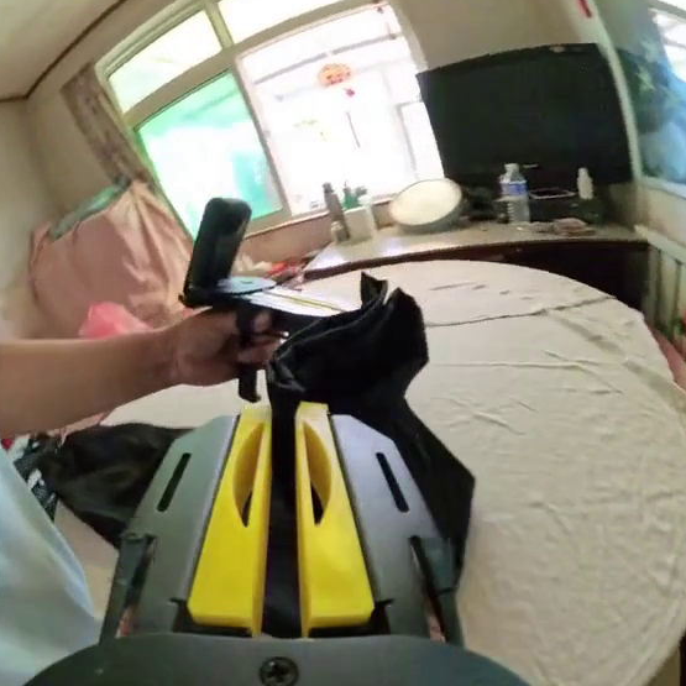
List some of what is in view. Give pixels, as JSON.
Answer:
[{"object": "pants", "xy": [365, 349]}]

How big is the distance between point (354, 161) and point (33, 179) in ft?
8.262

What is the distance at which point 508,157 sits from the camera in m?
1.387

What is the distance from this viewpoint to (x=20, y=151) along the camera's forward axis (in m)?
1.816

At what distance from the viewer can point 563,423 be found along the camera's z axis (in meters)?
0.432

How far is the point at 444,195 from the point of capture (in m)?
1.538

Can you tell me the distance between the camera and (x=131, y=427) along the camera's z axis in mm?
574

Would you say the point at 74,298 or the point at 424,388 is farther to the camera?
the point at 74,298

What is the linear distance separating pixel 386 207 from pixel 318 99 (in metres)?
0.819

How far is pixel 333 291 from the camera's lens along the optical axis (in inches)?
45.39

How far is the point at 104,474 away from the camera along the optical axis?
475 millimetres

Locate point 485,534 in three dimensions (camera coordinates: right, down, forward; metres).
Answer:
(0.159, 0.190, 0.315)

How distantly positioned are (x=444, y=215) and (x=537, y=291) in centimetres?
76.5

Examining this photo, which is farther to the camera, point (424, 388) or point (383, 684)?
point (424, 388)

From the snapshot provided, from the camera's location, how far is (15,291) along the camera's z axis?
1778 millimetres

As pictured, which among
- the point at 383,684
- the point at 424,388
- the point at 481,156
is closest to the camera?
the point at 383,684

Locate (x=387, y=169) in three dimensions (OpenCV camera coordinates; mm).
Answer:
(292, -1028, 1977)

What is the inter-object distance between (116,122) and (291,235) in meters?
1.514
